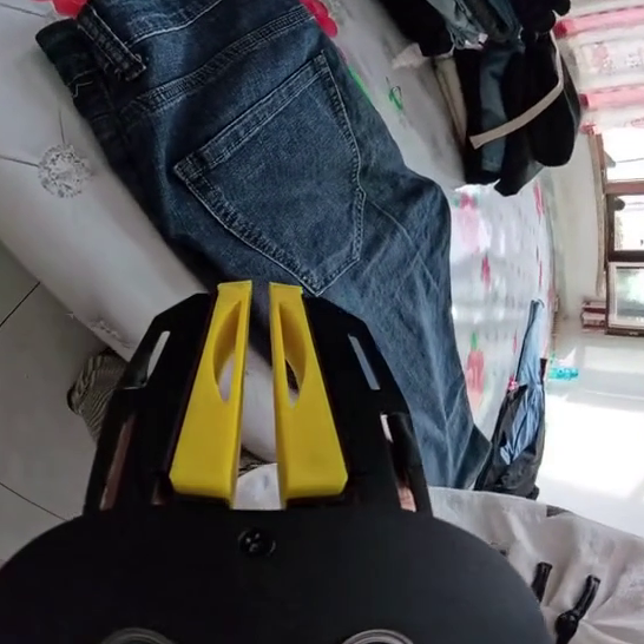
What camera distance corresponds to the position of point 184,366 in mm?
82

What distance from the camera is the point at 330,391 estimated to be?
8.4cm

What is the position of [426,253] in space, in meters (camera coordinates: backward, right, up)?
(-0.402, 0.132, 0.083)

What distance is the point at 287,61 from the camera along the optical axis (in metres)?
0.20

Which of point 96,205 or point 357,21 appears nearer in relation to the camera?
point 96,205

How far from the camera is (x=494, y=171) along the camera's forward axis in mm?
594

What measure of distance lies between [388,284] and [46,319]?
923 millimetres

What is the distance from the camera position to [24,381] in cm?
68.1

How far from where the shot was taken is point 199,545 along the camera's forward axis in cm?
4.7

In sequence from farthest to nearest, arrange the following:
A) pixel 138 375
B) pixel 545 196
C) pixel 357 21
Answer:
pixel 545 196 → pixel 357 21 → pixel 138 375

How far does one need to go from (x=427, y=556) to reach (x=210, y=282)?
20.4cm

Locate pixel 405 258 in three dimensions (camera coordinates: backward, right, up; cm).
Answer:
(-36.6, 9.5, 6.9)

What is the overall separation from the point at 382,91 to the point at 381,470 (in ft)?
1.56

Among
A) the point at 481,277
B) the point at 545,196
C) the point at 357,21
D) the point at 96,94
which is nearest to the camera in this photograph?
the point at 96,94

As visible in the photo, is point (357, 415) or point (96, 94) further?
point (96, 94)

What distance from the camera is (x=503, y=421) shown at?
1065mm

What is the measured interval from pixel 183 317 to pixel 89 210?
0.13m

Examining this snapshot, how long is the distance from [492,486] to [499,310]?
0.65 meters

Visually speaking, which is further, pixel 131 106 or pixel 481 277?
pixel 481 277

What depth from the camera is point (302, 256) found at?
0.26 meters

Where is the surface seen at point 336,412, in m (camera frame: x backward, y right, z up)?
(-0.080, 0.004, -0.022)

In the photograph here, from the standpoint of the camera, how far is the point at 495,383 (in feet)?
3.03

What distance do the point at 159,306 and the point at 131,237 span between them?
49 mm
